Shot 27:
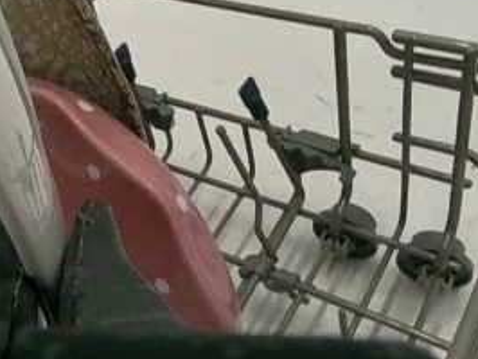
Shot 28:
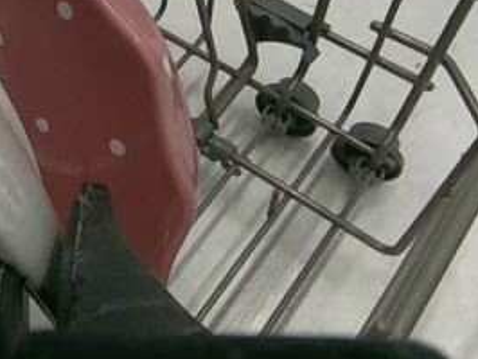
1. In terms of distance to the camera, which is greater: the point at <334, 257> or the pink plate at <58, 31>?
The more distant is the point at <334, 257>.
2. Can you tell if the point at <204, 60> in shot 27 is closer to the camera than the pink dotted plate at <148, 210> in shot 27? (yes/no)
no
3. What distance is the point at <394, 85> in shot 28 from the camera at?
It's about 42.6 centimetres away.
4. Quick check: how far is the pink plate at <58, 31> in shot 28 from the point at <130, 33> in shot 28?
Estimated: 2.4 centimetres.
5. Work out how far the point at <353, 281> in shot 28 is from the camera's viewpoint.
36.4 centimetres from the camera.
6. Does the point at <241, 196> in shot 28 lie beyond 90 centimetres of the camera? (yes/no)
no
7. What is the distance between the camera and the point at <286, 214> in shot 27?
Looks like 40.5 centimetres.
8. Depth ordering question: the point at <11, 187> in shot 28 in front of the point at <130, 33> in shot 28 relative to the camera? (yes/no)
yes
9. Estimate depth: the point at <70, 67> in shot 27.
Maybe 26.5 centimetres.
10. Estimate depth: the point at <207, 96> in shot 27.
It's 53.1 centimetres away.
